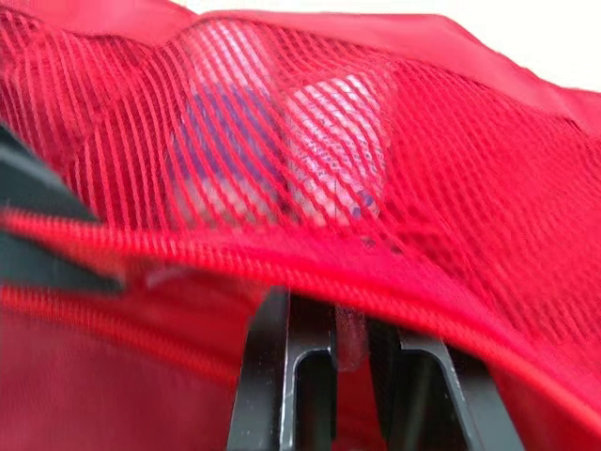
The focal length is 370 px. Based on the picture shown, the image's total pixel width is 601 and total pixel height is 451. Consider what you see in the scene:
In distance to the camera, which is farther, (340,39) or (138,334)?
(340,39)

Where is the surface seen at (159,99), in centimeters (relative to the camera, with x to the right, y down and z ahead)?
(-4.2, -3.7, 10.7)

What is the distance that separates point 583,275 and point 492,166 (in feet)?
0.13

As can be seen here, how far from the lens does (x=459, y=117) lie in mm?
115

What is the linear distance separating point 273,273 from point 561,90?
6.13 inches

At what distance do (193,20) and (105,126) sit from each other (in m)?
0.06

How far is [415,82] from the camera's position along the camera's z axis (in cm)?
12.4

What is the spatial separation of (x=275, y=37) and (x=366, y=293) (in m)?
0.10

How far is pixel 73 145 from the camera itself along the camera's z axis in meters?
0.10

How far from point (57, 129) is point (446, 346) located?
11.5 cm

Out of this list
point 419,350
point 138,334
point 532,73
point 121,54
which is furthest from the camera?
point 532,73

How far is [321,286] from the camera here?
6.5 centimetres

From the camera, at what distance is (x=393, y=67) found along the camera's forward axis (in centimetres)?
12.7

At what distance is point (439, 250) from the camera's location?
0.09 metres

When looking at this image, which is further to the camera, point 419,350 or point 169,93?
point 169,93

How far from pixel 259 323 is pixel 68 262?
0.04m

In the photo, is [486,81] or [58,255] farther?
[486,81]

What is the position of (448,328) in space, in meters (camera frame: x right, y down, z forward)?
(0.025, 0.017, 0.063)

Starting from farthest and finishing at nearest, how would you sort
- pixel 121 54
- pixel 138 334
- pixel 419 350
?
pixel 121 54
pixel 138 334
pixel 419 350

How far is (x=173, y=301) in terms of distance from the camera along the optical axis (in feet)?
0.30

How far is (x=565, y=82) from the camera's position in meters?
0.16

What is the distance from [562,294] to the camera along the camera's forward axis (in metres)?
0.09

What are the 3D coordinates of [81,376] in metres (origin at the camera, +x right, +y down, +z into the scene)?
(-0.056, 0.038, 0.092)
